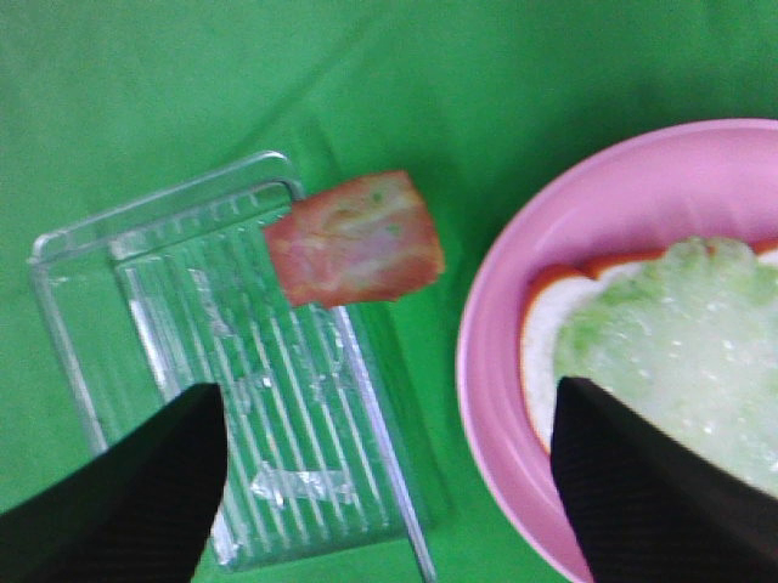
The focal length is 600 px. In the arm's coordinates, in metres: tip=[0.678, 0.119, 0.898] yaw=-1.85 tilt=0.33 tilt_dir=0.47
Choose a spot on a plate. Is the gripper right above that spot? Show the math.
Plate: at (669, 185)
Going straight down, the gripper lands at: (461, 290)
Error right in the image ≈ 0.086 m
Error up in the image ≈ 0.052 m
Image right, in the arm's axes = (cos(yaw), sin(yaw)) = (cos(-1.85), sin(-1.85)) = (-0.276, -0.961)
Image up, in the arm's axes = (-sin(yaw), cos(yaw)) = (0.961, -0.276)
Move = error right × image right + error up × image up = 0.086 × (-0.276, -0.961) + 0.052 × (0.961, -0.276) = (0.026, -0.097) m
Goal = tip + move = (0.678, 0.119) + (0.026, -0.097) = (0.704, 0.022) m
Length of the move = √(0.026² + (-0.097)²) = 0.100 m
Lined up (within 0.02 m)? 0.100 ≥ 0.02, so no
